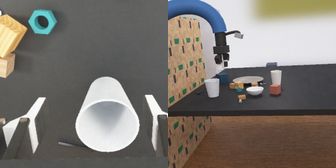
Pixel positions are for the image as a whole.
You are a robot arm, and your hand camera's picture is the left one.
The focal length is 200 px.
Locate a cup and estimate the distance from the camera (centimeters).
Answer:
[107, 117], 32.6 centimeters

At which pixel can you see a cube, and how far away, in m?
(0, 65), 0.301 m

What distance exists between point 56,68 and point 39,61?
2.9 centimetres

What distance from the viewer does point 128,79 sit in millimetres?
327

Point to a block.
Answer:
(3, 35)

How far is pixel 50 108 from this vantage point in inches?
14.25

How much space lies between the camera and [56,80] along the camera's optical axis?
337 millimetres

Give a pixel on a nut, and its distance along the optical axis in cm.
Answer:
(36, 24), 28.8 cm

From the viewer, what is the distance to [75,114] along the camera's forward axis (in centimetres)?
36.5

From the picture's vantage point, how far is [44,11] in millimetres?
275

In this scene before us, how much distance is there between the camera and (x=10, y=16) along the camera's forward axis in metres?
0.295

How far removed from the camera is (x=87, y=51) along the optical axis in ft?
1.018

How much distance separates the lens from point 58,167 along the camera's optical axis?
9.0cm

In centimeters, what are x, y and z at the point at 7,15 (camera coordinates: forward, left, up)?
(29.2, 11.2, 10.0)

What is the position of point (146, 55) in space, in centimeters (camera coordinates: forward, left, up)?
(30.6, -9.8, 4.4)
